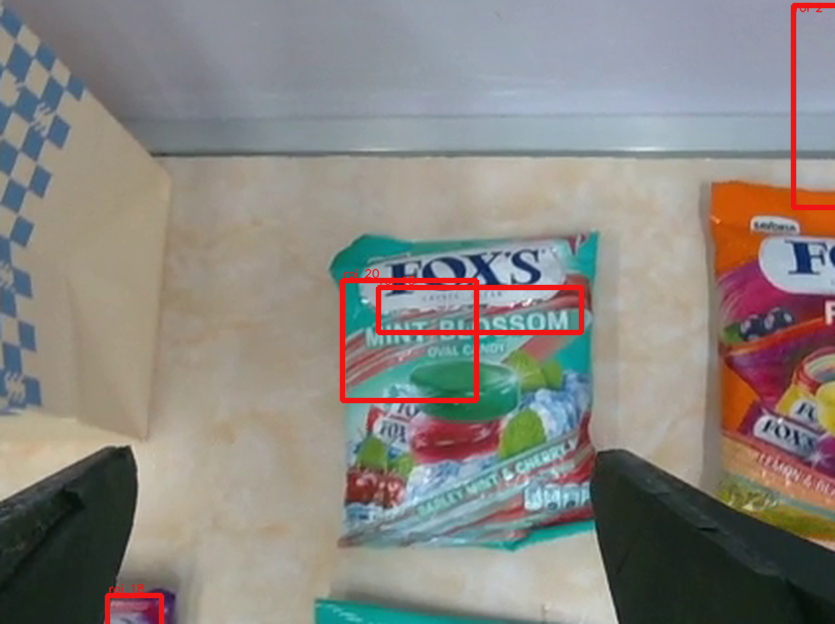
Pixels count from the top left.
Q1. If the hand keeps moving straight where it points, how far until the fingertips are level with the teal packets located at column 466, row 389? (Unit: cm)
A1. 13.9

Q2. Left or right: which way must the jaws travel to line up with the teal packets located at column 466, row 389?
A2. right

